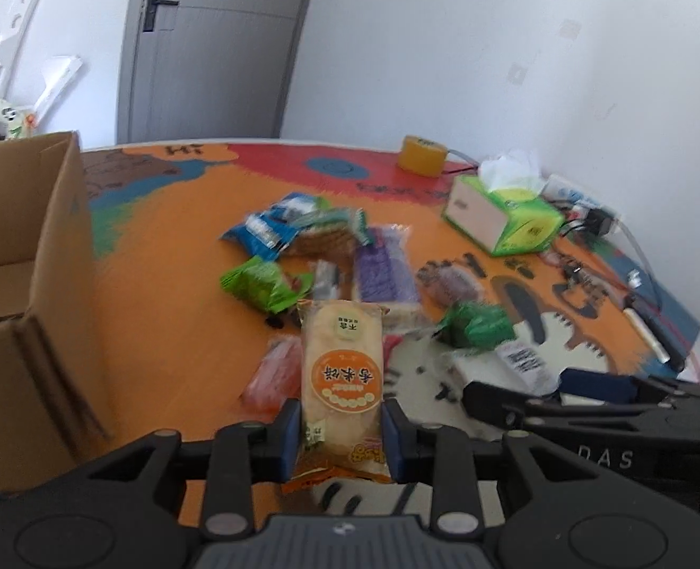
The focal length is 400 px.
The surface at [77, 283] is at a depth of 0.150 m.
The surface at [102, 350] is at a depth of 0.195 m.
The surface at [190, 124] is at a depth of 1.738 m.
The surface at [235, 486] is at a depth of 0.068 m.
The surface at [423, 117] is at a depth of 1.152 m.
